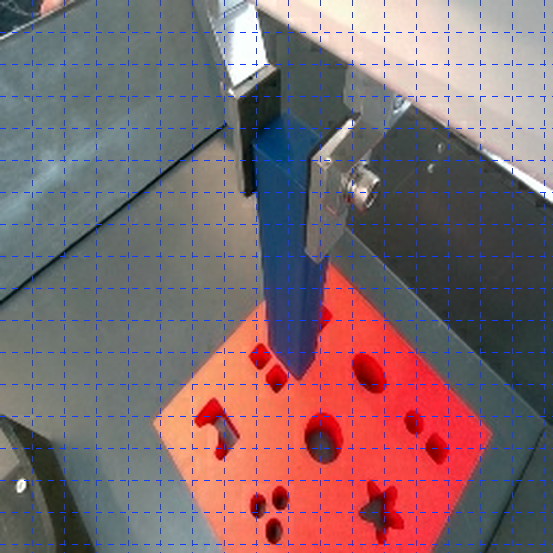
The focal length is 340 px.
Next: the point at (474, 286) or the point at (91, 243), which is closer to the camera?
The point at (474, 286)
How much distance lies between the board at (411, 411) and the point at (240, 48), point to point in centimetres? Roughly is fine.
30 centimetres
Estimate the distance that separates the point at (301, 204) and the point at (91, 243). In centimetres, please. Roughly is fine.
44 centimetres
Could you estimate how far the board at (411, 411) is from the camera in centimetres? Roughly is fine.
32 centimetres
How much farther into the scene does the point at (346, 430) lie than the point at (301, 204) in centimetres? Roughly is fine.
18 centimetres
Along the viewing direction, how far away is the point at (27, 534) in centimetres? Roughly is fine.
33 centimetres
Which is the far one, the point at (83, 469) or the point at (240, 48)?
The point at (83, 469)
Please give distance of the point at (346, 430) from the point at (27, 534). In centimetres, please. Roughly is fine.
32 centimetres
